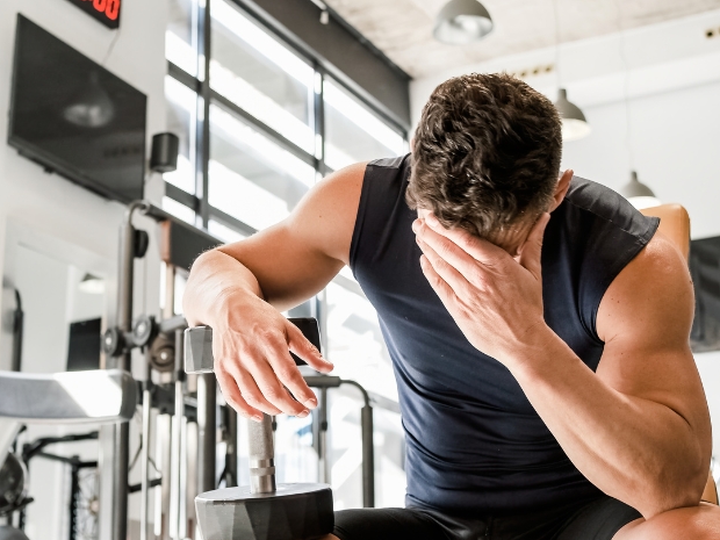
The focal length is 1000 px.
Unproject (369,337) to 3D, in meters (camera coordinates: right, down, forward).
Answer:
(0.08, 0.53, 7.85)

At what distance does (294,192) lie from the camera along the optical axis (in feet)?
23.1

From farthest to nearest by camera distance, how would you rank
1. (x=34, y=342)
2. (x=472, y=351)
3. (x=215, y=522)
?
(x=34, y=342)
(x=472, y=351)
(x=215, y=522)

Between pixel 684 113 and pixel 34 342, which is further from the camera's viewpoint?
pixel 684 113

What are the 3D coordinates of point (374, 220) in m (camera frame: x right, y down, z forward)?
(0.02, -0.07, 1.41)

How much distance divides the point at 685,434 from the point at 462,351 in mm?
332

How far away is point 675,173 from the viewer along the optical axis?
318 inches

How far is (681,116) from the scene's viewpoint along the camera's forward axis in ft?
26.8

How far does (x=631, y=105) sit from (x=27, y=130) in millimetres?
5543

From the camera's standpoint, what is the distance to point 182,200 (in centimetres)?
574

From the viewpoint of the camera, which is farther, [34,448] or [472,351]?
[34,448]

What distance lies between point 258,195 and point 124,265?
309cm

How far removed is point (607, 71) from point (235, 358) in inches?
293

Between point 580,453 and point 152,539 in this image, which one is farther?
point 152,539

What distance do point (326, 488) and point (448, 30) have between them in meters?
4.58

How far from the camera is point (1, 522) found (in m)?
4.07

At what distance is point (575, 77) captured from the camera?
26.7ft

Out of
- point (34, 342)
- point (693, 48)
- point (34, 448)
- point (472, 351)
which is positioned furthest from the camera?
point (693, 48)

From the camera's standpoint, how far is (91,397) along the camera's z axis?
65.4 inches

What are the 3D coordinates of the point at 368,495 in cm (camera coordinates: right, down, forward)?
(3, 84, 373)

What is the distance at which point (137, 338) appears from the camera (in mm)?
3353

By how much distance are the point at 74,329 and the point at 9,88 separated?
1.24 meters

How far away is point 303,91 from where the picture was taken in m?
7.44
